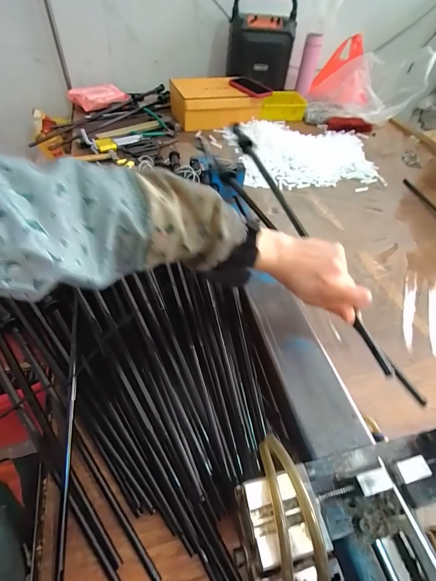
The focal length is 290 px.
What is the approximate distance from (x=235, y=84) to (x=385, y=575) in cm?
131.7

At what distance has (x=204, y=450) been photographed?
0.369 meters

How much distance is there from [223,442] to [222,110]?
106.0cm

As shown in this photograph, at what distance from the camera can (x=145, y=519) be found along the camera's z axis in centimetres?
33.3

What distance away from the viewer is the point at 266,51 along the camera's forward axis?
3.571 ft

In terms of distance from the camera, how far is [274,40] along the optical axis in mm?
1056

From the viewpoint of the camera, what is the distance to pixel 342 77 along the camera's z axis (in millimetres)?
1078

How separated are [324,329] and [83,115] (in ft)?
3.761

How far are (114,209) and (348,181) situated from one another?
80.3 cm

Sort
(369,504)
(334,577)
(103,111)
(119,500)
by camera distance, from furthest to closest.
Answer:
(103,111) → (119,500) → (369,504) → (334,577)

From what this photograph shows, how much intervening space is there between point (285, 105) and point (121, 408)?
45.69 inches

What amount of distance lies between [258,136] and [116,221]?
85.7 centimetres

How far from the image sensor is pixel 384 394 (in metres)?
0.458

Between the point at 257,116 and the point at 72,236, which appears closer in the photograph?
the point at 72,236

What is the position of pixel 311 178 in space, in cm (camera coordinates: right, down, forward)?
(26.7, -32.0, 83.3)

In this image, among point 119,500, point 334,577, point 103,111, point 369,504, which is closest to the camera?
point 334,577

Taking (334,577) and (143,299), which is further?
(143,299)

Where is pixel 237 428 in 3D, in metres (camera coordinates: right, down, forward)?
(0.026, 0.182, 0.382)

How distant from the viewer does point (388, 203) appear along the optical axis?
803 millimetres

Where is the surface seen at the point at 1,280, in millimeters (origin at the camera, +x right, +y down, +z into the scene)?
(-153, -7, 205)

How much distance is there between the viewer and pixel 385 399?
0.453 metres

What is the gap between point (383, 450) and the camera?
31.1cm

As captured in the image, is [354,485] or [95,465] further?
[95,465]
